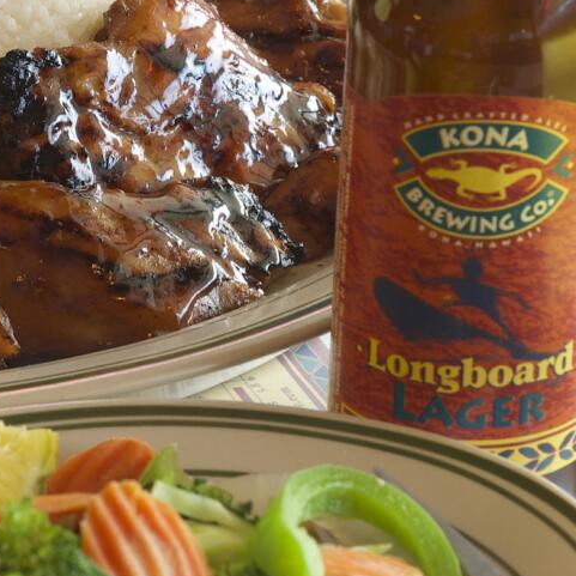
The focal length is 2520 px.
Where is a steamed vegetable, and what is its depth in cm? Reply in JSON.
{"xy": [344, 501], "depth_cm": 62.6}
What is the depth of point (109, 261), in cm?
84.9
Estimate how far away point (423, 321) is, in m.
0.676
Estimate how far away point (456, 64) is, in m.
0.653
